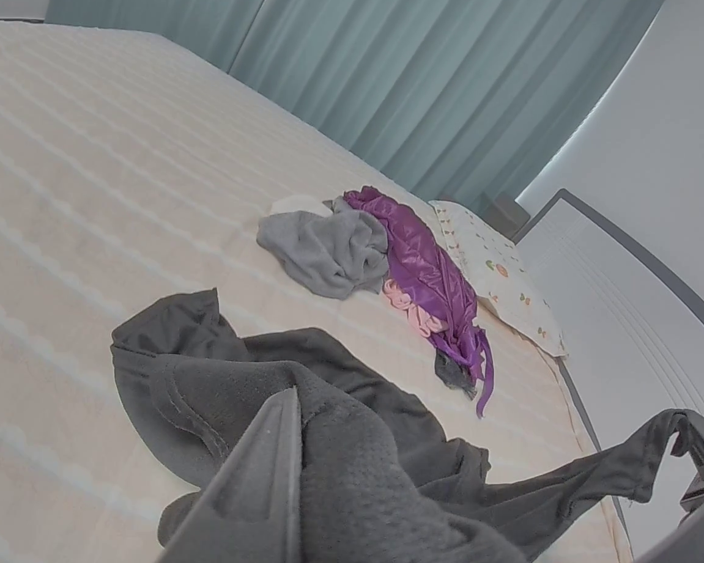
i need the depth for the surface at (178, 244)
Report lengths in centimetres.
36.4 centimetres
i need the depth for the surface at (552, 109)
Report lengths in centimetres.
137.2 centimetres
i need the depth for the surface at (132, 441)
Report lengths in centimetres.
20.3 centimetres
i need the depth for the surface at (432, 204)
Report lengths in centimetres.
138.6 centimetres
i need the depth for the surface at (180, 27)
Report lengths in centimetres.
120.3 centimetres
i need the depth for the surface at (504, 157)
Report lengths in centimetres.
155.4 centimetres
